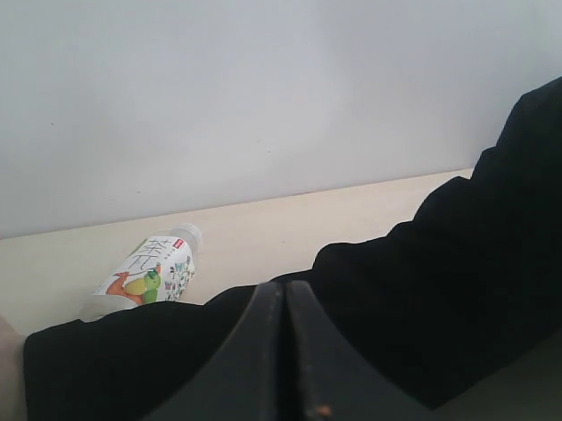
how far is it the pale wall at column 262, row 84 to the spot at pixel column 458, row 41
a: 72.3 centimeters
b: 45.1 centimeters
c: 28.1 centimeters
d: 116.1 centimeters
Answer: c: 28.1 centimeters
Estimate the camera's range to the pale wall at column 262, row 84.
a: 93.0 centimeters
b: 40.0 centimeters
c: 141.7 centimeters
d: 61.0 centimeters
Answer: d: 61.0 centimeters
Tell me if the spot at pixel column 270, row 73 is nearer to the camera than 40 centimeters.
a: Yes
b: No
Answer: b: No
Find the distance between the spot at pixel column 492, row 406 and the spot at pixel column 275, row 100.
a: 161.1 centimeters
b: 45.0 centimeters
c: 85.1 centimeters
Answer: b: 45.0 centimeters
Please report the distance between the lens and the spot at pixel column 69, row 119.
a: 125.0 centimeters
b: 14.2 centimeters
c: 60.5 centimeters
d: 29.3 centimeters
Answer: c: 60.5 centimeters
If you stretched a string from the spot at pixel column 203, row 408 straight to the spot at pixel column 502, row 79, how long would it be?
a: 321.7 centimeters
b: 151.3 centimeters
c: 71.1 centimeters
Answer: c: 71.1 centimeters
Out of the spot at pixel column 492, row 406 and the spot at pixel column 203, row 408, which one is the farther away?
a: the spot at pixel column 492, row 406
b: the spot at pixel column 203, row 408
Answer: a: the spot at pixel column 492, row 406
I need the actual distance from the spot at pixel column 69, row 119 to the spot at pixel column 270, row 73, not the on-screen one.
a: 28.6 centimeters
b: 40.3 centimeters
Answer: a: 28.6 centimeters
